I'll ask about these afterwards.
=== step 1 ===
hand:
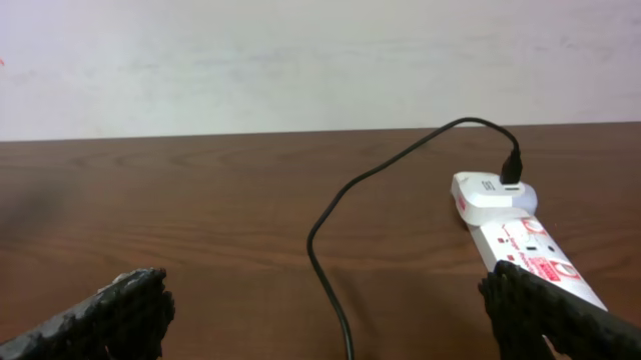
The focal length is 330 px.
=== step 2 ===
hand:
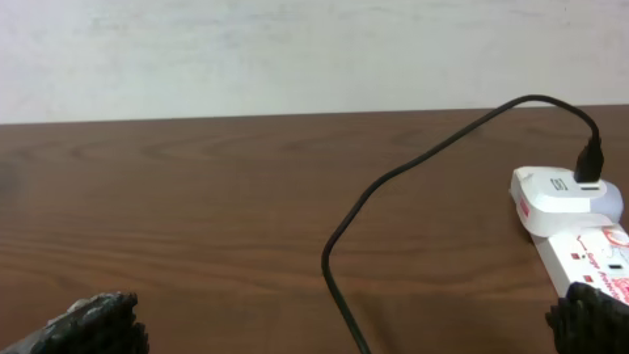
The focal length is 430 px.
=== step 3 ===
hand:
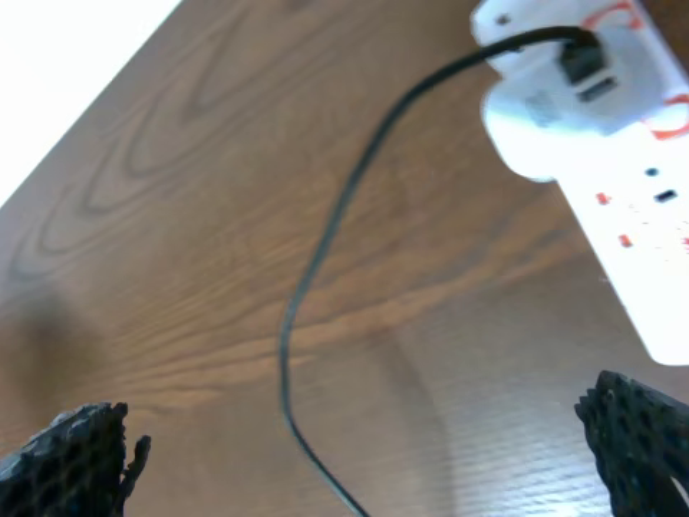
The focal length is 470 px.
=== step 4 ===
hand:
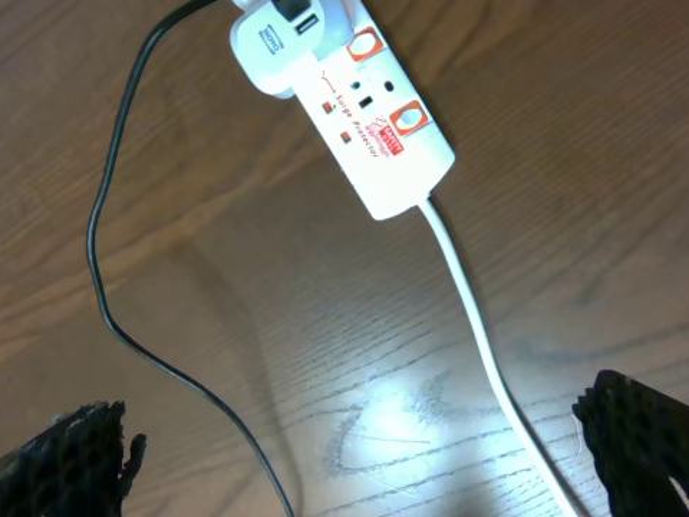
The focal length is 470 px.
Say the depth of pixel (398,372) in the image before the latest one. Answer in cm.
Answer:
30.3 cm
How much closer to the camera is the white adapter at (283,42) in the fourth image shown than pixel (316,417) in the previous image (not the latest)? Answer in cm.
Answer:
7.8 cm
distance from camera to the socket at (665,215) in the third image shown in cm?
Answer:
20.7 cm
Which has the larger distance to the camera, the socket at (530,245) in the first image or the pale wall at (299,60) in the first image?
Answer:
the pale wall
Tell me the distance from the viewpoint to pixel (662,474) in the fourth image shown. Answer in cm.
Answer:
7.3 cm
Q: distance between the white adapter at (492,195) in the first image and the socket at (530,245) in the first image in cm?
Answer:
5.4 cm
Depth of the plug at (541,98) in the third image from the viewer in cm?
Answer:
20.1 cm
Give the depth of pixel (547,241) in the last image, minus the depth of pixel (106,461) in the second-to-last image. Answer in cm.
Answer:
22.4 cm
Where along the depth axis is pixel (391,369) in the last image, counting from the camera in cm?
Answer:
34.3 cm
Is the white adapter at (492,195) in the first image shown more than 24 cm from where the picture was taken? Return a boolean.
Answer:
true
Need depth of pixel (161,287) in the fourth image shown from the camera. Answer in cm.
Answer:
36.5 cm
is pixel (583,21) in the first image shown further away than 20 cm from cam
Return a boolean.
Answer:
true
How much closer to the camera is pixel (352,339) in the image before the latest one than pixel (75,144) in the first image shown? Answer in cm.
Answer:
36.4 cm
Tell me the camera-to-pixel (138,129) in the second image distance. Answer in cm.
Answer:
65.4 cm
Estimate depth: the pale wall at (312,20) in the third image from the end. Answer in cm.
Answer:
55.9 cm
